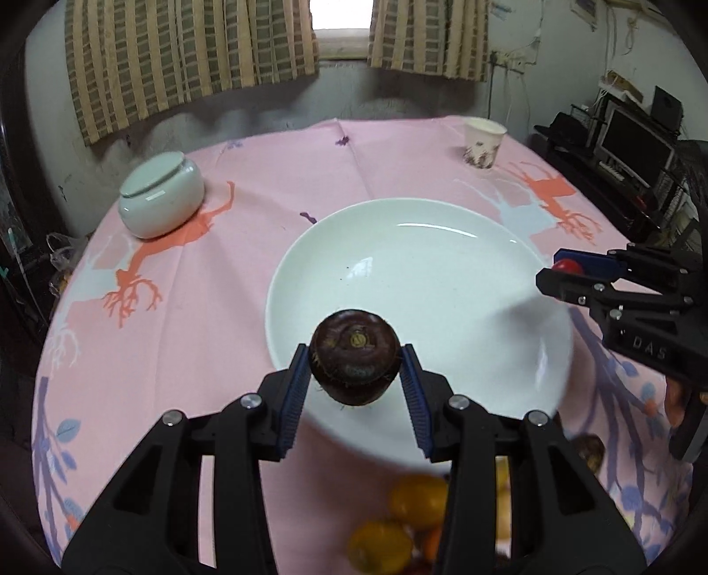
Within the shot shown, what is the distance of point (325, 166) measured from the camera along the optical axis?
1.267 ft

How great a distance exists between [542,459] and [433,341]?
16.1cm

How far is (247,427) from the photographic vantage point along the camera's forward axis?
6.4cm

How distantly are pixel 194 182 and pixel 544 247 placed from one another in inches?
18.58

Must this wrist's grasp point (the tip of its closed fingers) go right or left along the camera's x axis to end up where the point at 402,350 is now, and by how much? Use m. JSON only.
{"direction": "right", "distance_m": 0.021}

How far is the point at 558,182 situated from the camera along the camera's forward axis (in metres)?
0.383

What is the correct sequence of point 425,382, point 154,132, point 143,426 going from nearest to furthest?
point 425,382, point 143,426, point 154,132

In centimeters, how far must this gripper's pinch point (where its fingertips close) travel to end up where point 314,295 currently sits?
10.6

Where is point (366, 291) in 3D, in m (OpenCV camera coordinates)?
(0.011, 0.009, 0.237)

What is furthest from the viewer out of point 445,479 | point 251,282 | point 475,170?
point 475,170

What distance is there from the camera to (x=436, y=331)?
21.2 cm

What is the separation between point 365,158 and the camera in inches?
15.77

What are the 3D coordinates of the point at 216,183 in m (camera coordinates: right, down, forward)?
(-0.213, -0.152, 0.366)

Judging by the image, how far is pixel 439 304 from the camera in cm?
22.9

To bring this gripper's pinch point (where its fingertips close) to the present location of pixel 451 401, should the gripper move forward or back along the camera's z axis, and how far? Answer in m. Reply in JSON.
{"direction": "back", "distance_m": 0.057}

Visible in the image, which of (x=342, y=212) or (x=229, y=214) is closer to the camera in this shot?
(x=342, y=212)

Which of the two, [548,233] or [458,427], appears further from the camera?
[548,233]

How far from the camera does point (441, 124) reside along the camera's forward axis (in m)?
0.528

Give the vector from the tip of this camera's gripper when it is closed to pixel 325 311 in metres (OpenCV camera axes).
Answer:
(-0.023, -0.010, 0.092)

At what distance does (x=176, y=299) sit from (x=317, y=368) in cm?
20.5

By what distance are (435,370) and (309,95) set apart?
3.185 feet

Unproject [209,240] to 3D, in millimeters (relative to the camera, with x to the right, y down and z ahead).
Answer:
(-169, -47, 285)

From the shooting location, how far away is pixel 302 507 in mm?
130

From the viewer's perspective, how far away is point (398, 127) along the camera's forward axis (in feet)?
1.640

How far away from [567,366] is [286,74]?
3.025 feet

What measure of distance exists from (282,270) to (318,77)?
883 mm

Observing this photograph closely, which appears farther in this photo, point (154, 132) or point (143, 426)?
point (154, 132)
